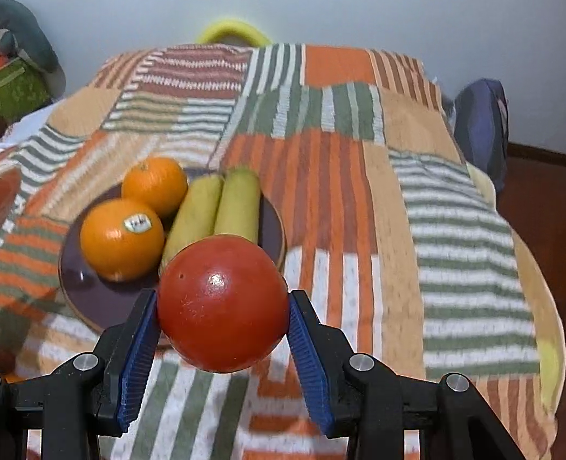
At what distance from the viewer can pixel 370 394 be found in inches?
2.75

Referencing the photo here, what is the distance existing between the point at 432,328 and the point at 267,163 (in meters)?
0.24

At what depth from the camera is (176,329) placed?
97mm

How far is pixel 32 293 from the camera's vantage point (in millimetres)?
235

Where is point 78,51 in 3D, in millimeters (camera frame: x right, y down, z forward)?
(-936, -862, 1201)

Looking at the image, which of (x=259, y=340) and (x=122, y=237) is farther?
(x=122, y=237)

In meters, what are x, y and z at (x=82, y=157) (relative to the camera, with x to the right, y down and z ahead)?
(-0.262, -0.096, 0.377)

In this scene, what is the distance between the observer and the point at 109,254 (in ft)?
0.72

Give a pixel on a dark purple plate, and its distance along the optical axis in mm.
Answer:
(101,303), 227 mm

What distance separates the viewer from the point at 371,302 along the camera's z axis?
0.808 ft

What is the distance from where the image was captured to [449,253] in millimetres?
275

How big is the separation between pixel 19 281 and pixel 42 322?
0.209ft

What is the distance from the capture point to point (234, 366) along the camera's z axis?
0.10 metres

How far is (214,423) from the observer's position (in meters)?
0.18

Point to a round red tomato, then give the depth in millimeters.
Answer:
(222, 303), 95 millimeters

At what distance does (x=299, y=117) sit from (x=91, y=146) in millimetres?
291

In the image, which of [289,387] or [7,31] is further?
[7,31]

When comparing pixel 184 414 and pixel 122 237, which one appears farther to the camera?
pixel 122 237

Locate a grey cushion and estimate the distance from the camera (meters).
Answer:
(14, 28), 0.945 meters

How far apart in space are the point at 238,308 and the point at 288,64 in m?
0.54
